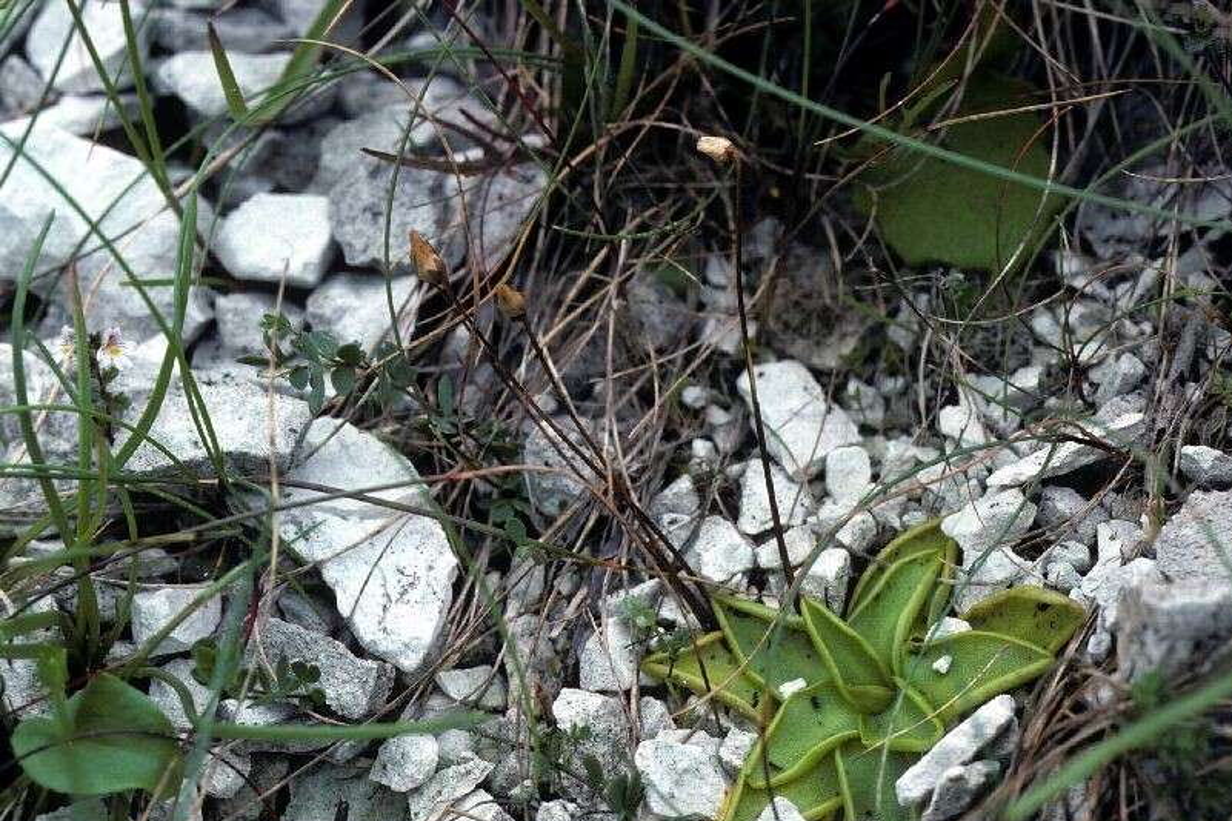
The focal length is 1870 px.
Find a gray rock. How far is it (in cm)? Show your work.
Location: (371, 541)
Edges: (316, 422), (423, 658)
Size in pixels = √((423 − 316)² + (658 − 422)²) = 259 px
True size ≈ 5.2 cm
Distance from the camera = focal length × true size / size in pixels = 1870 × 5.2 / 259 = 37.5 cm
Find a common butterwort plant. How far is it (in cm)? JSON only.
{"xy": [863, 680], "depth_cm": 36.0}
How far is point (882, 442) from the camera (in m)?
0.406
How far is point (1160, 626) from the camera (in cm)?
30.6
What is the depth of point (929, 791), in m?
0.332
